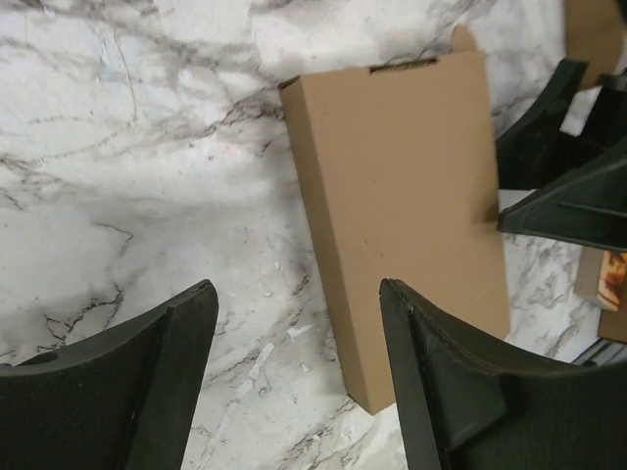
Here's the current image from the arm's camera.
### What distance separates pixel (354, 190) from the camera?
The camera is 0.21m from pixel (354, 190).

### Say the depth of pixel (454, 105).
Maybe 0.23m.

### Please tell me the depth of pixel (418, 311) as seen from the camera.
I'd estimate 0.11m.

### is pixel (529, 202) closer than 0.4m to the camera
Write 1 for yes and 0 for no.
1

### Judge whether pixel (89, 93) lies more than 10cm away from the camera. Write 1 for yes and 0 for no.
1

